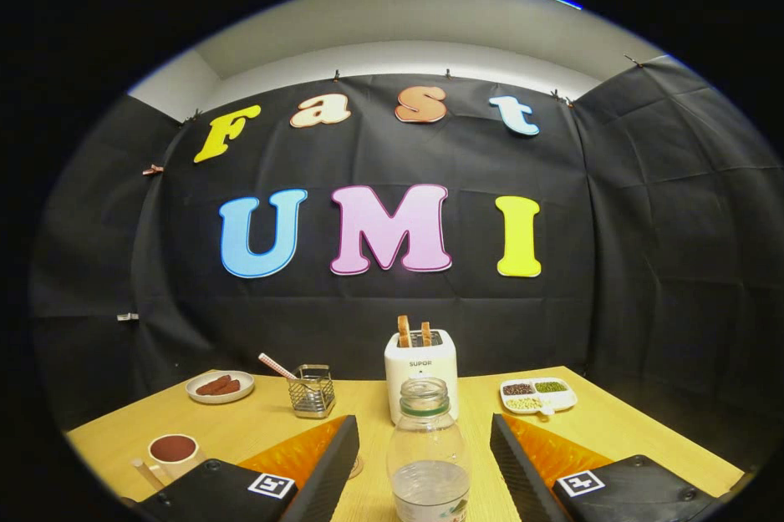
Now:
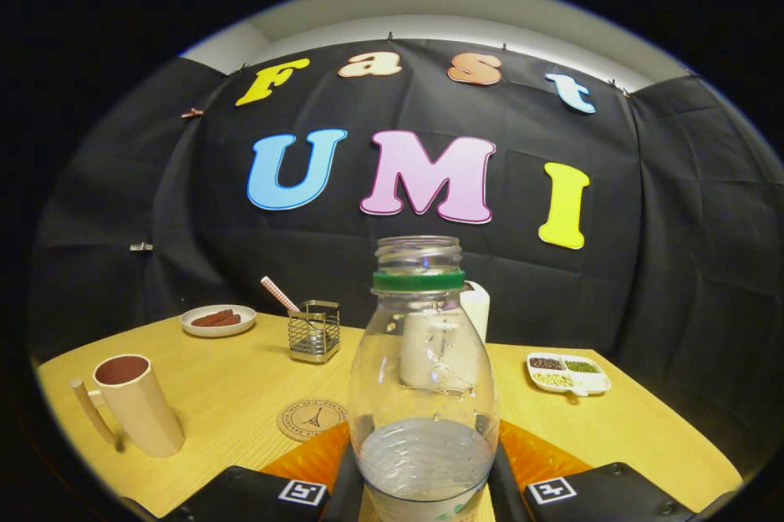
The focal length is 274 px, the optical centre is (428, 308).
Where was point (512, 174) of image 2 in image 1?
[466, 215]
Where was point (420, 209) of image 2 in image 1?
[386, 264]
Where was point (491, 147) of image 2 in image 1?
[443, 191]
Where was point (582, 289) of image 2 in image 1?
[546, 312]
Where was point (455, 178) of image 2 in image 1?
[413, 229]
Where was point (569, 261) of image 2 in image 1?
[529, 289]
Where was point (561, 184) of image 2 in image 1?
[512, 217]
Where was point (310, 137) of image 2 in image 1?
[273, 199]
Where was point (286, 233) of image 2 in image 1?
[265, 299]
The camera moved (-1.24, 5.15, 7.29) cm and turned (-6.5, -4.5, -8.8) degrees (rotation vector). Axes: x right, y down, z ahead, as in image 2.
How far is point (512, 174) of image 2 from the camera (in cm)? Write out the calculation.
Match in image 1: (466, 215)
Lens distortion: too large to triangulate
Depth by eye: about 64.8 cm
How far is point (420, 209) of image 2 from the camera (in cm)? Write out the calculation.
Match in image 1: (386, 264)
Lens distortion: too large to triangulate
Depth by eye: about 66.6 cm
